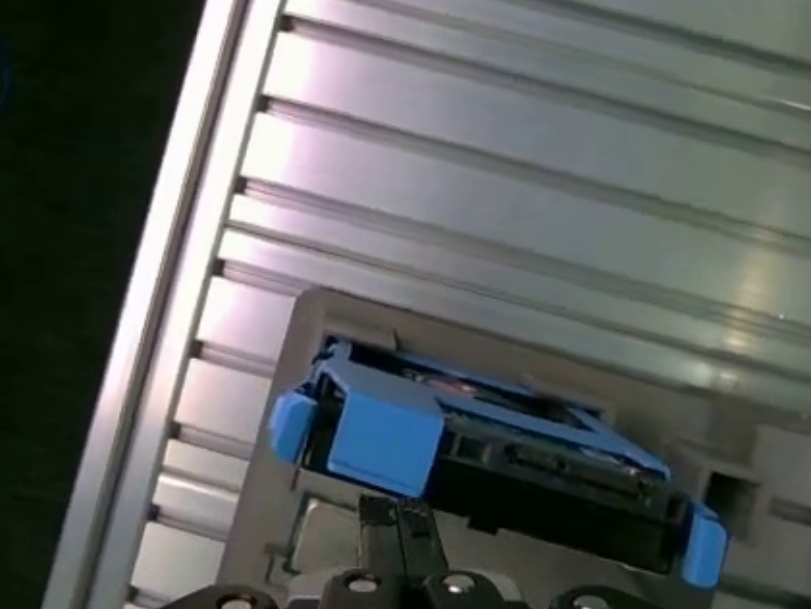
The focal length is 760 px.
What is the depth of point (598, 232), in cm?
35.2
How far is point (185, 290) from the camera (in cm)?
35.7
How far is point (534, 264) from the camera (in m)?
0.353
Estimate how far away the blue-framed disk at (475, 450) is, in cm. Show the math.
Physical size: about 11.4 cm
Edge pixels: (283, 393), (723, 525)
Apparent size = sqrt((723 - 283)^2 + (525 - 393)^2) = 459 px
Depth = focal length * physical size / apparent size = 760 * 11.4 / 459 = 18.9 cm
